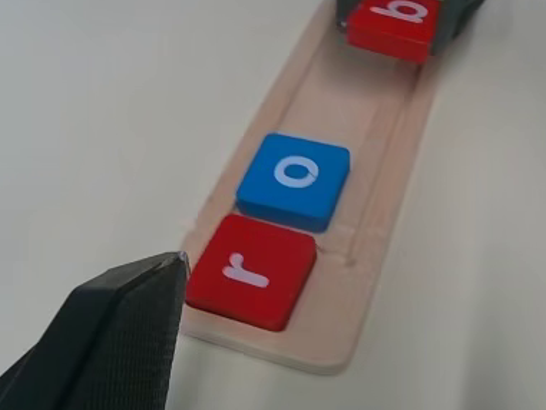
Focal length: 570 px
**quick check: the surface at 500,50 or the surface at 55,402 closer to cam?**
surface at 55,402

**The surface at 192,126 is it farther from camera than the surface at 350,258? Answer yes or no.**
Yes.

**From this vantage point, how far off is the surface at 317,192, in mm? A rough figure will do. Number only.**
186

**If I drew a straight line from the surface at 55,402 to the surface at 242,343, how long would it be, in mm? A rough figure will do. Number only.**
103

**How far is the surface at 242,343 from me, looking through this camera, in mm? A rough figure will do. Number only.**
163

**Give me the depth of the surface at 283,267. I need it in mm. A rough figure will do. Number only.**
173

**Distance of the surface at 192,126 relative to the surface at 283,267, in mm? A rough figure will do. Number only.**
75

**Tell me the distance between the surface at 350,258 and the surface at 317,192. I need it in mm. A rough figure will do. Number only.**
25

